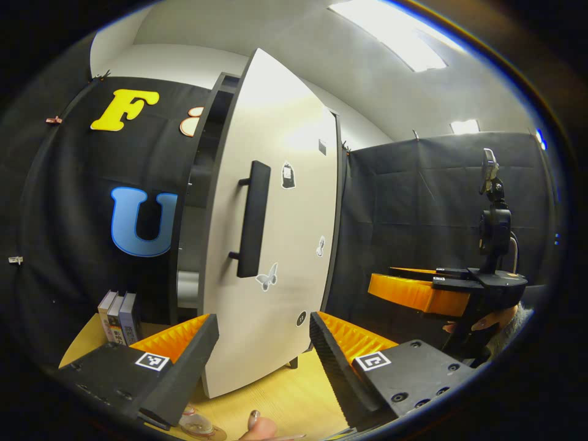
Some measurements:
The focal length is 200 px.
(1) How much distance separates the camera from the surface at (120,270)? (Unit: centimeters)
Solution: about 50.5 cm
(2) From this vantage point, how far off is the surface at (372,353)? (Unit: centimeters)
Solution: about 7.5 cm
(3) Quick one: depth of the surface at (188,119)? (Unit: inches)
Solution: about 28.7 in
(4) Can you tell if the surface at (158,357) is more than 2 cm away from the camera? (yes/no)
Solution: yes
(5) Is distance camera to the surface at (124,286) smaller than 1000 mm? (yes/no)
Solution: yes
